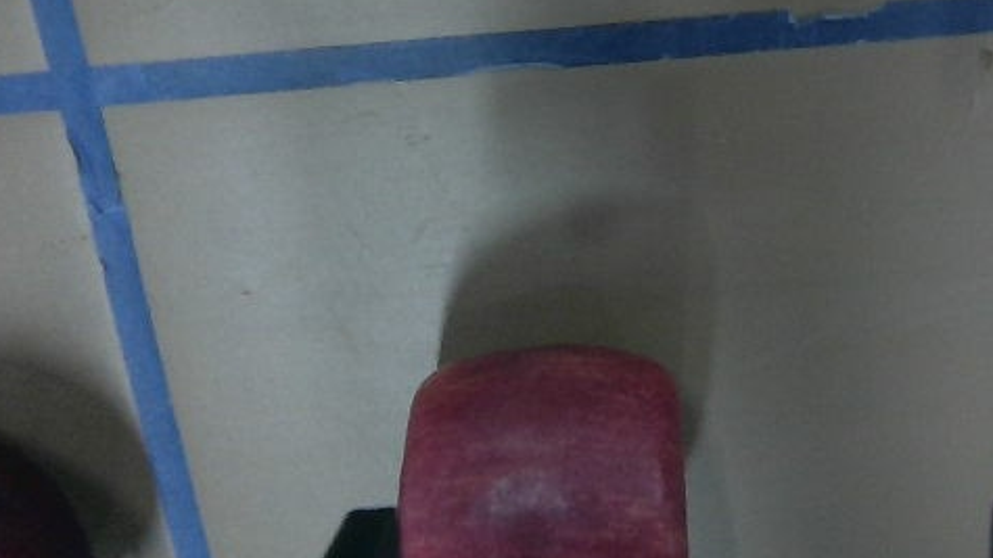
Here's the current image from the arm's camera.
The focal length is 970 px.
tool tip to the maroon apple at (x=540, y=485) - 0.056 m.
